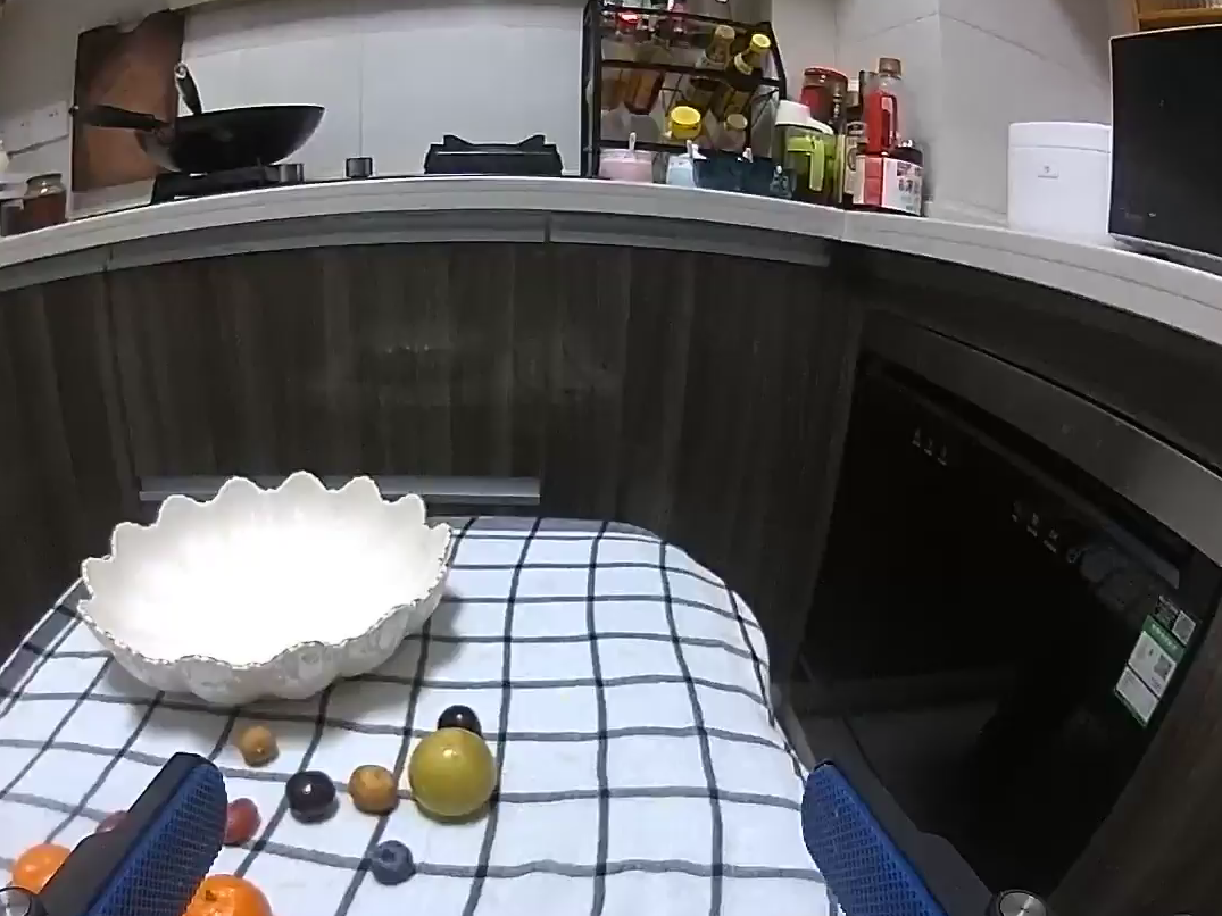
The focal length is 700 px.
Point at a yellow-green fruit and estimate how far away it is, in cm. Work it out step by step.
Location: (451, 769)
Endpoints: (431, 733), (471, 813)
Size in pixels = √((471 - 431)² + (813 - 733)²) = 89 px
Real size ≈ 4.8 cm
Depth = focal length × real size / size in pixels = 700 × 4.8 / 89 = 37.8 cm
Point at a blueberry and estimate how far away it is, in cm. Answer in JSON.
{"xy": [389, 862], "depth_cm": 32.4}
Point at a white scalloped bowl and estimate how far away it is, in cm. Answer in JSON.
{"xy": [243, 594], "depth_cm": 55.4}
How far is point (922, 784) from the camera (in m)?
0.64
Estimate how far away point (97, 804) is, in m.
0.35
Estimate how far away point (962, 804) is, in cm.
55.9
